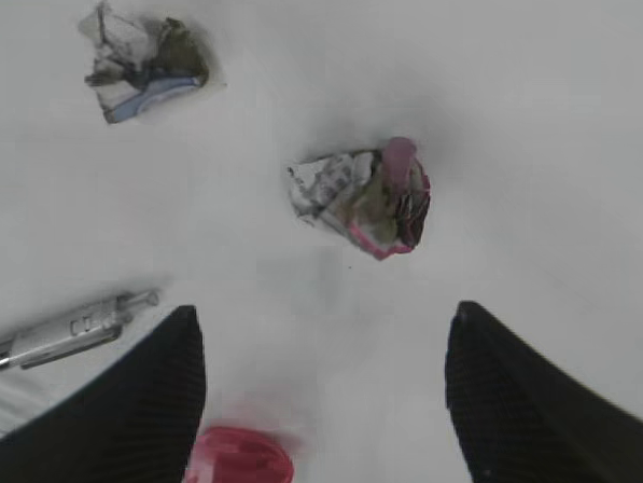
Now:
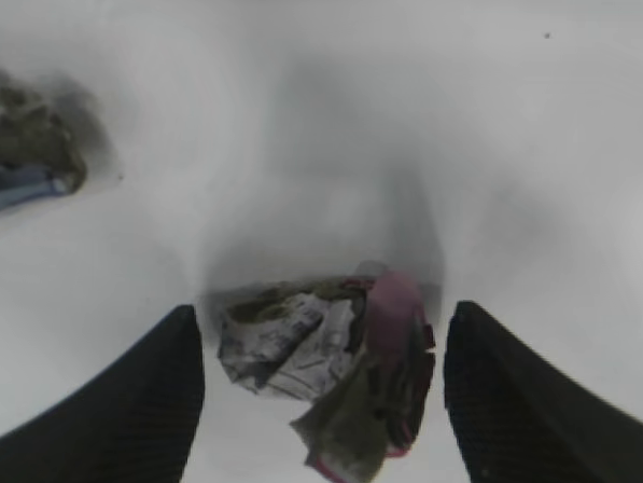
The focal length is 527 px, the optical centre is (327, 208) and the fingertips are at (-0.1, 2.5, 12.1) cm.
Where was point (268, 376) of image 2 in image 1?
[319, 212]
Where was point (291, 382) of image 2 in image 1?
[335, 220]
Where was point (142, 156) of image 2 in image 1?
[239, 68]
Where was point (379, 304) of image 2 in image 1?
[389, 154]
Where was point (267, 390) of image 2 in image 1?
[320, 222]
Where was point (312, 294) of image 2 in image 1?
[347, 154]
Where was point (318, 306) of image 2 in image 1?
[350, 162]
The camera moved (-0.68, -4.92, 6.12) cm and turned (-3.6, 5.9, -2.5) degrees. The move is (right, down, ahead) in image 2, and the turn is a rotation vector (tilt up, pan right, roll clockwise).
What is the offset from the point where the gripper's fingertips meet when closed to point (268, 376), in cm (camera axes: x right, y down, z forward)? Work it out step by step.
In image 1: (319, 212)
Lens distortion: small
With the camera's turn undone = (319, 212) rotated by (3.6, -5.9, 2.5) degrees = (265, 177)
Parallax in y = 177 − 376 = -199 px
Pixels from centre = 177 − 208 = -31 px
Depth = (focal length × move down − pixels from centre × move ahead) ÷ parallax = (527 × (-4.92) − (-31) × 6.12) ÷ (-199) = (-2592.84 − (-189.72)) ÷ (-199) = -2403.12 ÷ (-199) = 12.1 cm
Right of the camera = (x − centre x) × depth ÷ focal length = (268 − 327) × 12.1 ÷ 527 = -1.4 cm
Down from the camera = (y − centre y) × depth ÷ focal length = (376 − 208) × 12.1 ÷ 527 = 3.9 cm
Offset = (right, down, depth) − fingertips = (-1.4, 3.9, 12.1) − (-0.1, 2.5, 12.1) = (-1.3, 1.4, 0.0) cm
If I closed now, would that point be between the fingertips? maybe
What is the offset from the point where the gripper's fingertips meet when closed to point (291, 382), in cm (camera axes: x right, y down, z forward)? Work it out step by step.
In image 1: (335, 220)
Lens distortion: small
With the camera's turn undone = (335, 220) rotated by (3.6, -5.9, 2.5) degrees = (281, 186)
Parallax in y = 186 − 382 = -196 px
Pixels from centre = 186 − 208 = -22 px
Depth = (focal length × move down − pixels from centre × move ahead) ÷ parallax = (527 × (-4.92) − (-22) × 6.12) ÷ (-196) = (-2592.84 − (-134.64)) ÷ (-196) = -2458.2 ÷ (-196) = 12.5 cm
Right of the camera = (x − centre x) × depth ÷ focal length = (291 − 327) × 12.5 ÷ 527 = -0.9 cm
Down from the camera = (y − centre y) × depth ÷ focal length = (382 − 208) × 12.5 ÷ 527 = 4.1 cm
Offset = (right, down, depth) − fingertips = (-0.9, 4.1, 12.5) − (-0.1, 2.5, 12.1) = (-0.8, 1.6, 0.4) cm
If I closed now, would that point be between the fingertips? maybe
